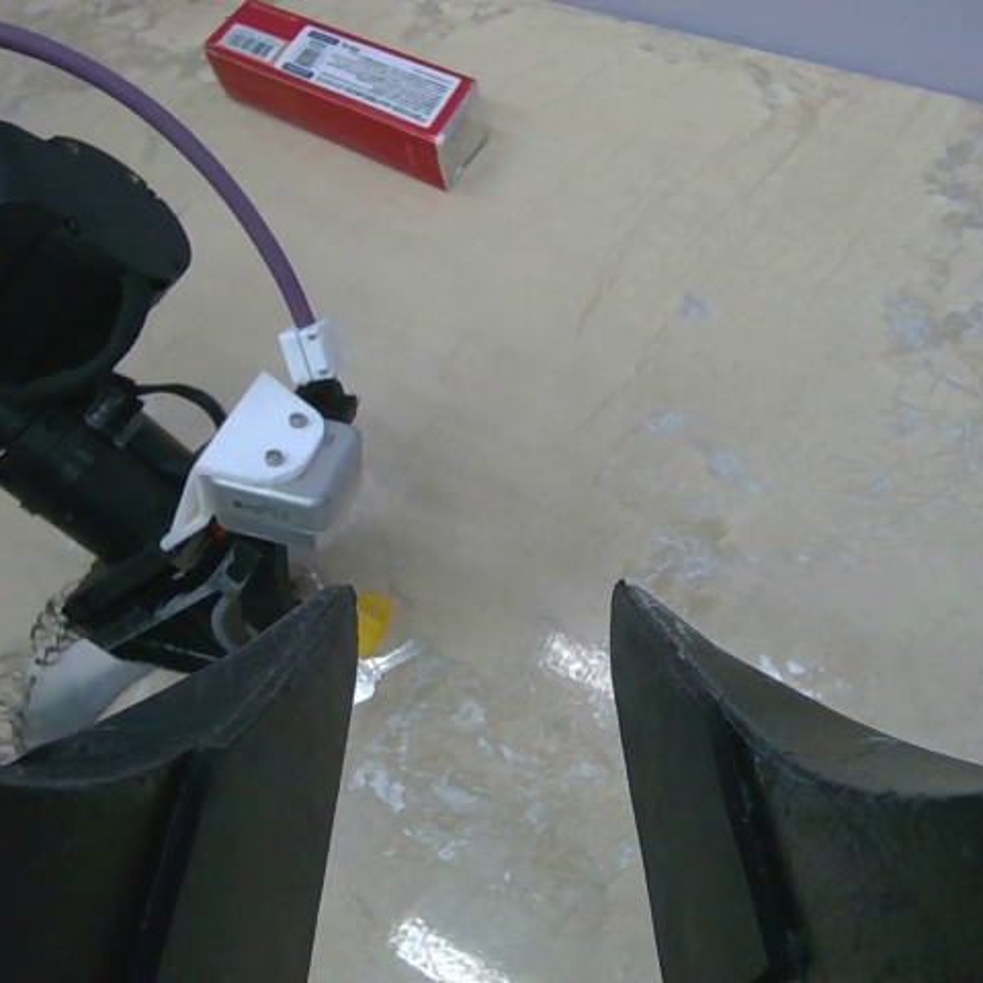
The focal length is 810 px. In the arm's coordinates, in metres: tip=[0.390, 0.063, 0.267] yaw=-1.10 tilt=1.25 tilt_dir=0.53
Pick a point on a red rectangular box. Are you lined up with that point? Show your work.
Red rectangular box: at (400, 111)
Spot straight below the gripper: (576, 729)
Error right in the image ≈ -0.083 m
Error up in the image ≈ 0.341 m
Image right, in the arm's axes = (cos(yaw), sin(yaw)) = (cos(-1.10), sin(-1.10)) = (0.454, -0.891)
Image up, in the arm's axes = (-sin(yaw), cos(yaw)) = (0.891, 0.454)
Move = error right × image right + error up × image up = -0.083 × (0.454, -0.891) + 0.341 × (0.891, 0.454) = (0.266, 0.229) m
Goal = tip + move = (0.390, 0.063) + (0.266, 0.229) = (0.656, 0.292) m
Length of the move = √(0.266² + 0.229²) = 0.351 m
Lined up (within 0.02 m)? 0.351 ≥ 0.02, so no
